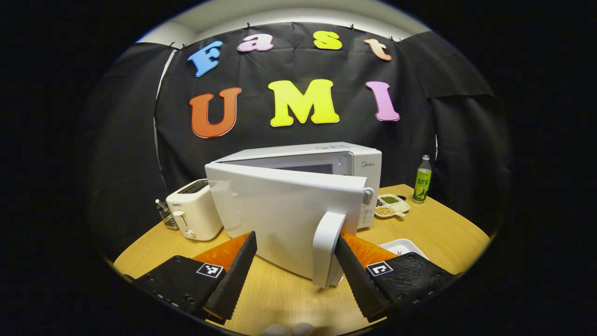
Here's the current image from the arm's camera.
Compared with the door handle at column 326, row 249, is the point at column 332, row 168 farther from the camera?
yes

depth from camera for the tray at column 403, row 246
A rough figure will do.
~25 cm

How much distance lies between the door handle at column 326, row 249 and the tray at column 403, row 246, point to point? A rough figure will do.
~30 cm

